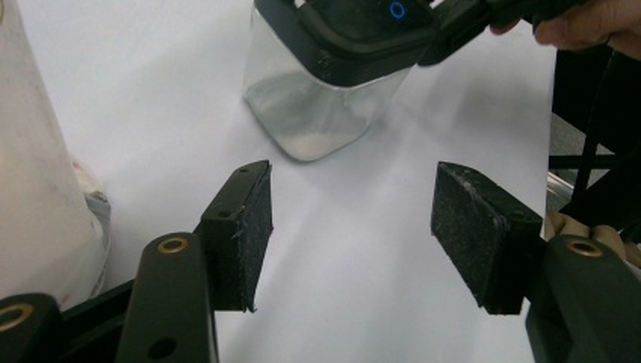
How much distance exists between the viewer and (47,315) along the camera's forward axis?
0.177 feet

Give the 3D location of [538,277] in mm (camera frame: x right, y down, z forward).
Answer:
(48, 21, 72)

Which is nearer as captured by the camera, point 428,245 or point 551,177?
point 428,245

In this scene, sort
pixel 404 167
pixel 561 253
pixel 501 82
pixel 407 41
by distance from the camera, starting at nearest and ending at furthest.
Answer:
pixel 561 253, pixel 407 41, pixel 404 167, pixel 501 82

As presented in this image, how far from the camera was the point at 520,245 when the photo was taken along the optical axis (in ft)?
0.24

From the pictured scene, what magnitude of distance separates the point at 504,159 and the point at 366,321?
0.567 feet

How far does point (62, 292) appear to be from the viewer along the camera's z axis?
91 millimetres

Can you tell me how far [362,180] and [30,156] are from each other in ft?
0.54

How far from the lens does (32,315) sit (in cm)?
5.3

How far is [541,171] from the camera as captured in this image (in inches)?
10.27

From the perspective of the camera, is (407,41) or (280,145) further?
(280,145)

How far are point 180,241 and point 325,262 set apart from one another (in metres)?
0.12

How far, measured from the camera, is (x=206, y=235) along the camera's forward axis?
0.07 m

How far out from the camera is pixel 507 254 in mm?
74

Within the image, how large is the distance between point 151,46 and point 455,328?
25.3cm

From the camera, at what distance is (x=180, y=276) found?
0.199ft

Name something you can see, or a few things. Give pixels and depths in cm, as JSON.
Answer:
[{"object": "container", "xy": [318, 114], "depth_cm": 18.3}]

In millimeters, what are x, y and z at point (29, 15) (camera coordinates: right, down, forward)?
(-175, -100, 197)
